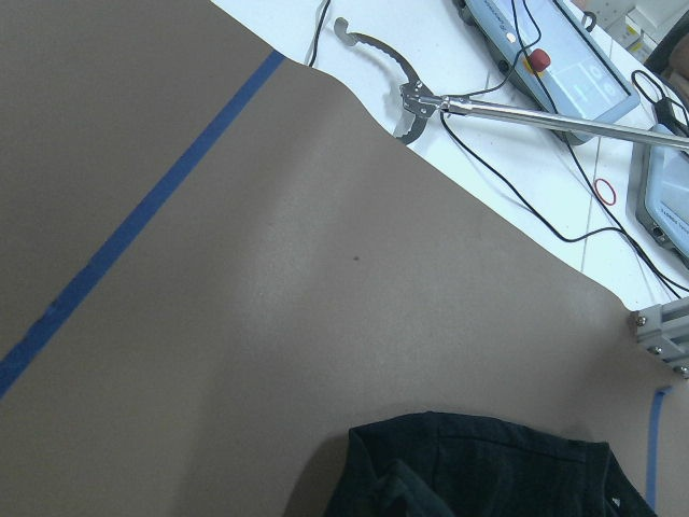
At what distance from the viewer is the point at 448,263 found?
14.39 inches

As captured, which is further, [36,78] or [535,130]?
[535,130]

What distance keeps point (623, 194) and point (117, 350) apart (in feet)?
2.353

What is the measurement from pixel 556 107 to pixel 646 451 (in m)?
0.460

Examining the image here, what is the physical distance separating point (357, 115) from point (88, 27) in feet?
0.611

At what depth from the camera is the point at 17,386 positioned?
0.220m

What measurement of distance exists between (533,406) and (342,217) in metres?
0.187

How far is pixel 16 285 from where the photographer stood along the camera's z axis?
0.235 m

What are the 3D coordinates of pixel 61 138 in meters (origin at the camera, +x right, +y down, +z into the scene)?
(-0.155, -0.067, 0.273)

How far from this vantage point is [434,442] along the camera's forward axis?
29.7cm

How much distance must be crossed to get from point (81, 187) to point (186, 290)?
0.078 meters

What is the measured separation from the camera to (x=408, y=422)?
294 mm

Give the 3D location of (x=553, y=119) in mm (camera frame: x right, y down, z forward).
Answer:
(262, -179, 627)

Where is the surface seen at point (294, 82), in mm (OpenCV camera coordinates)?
(-37, -131, 366)

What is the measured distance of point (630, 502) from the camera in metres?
0.346

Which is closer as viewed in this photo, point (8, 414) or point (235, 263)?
point (8, 414)

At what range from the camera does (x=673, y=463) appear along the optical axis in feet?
1.282

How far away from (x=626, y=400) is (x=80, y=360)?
0.386 metres

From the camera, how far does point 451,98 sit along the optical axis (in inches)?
22.53

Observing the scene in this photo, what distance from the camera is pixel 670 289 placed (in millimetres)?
678

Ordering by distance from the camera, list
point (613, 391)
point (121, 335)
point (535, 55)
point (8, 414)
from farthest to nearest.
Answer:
point (535, 55)
point (613, 391)
point (121, 335)
point (8, 414)

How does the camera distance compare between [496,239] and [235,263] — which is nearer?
[235,263]

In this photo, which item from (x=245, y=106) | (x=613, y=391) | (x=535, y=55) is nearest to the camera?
(x=245, y=106)
